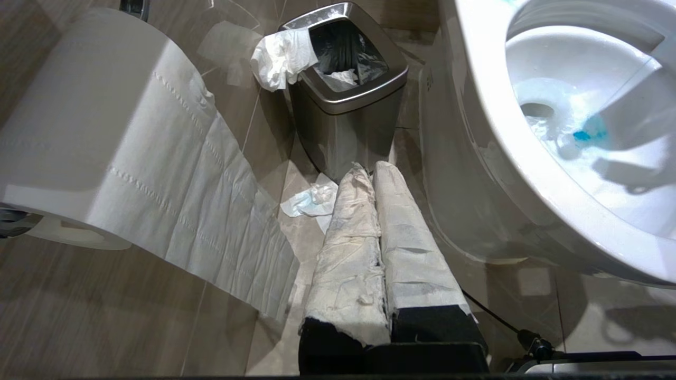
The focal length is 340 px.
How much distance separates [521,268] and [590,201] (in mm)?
467

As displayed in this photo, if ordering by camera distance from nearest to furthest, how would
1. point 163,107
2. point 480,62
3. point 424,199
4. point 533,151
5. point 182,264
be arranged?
point 163,107, point 182,264, point 533,151, point 480,62, point 424,199

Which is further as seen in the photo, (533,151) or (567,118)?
(567,118)

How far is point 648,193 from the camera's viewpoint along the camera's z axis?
0.462 metres

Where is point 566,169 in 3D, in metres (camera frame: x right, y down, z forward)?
(0.376, -0.045, 0.553)

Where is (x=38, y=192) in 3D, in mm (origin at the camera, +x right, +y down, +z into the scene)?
(-114, -2, 129)

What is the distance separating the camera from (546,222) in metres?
0.359

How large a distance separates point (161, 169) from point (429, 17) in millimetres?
1067

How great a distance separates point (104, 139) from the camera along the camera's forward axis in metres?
0.147

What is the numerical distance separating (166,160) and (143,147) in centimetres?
1.8

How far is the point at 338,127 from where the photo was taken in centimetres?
62.2

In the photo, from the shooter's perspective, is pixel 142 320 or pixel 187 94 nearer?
pixel 187 94

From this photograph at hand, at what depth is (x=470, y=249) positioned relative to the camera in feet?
2.469

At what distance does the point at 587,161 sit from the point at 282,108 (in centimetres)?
59.1

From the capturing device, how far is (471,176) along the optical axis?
619 mm

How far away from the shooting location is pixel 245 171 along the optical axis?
29.1cm

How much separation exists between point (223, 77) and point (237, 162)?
23.9 centimetres

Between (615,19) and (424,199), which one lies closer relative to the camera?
(615,19)

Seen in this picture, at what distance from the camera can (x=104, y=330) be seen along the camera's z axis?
27.8 cm

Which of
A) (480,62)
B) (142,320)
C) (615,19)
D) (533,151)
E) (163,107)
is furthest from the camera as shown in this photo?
(615,19)

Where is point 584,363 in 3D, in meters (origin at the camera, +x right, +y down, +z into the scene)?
(0.322, 0.217, 0.438)

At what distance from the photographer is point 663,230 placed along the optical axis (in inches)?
15.83

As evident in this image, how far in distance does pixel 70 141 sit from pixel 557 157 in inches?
25.74
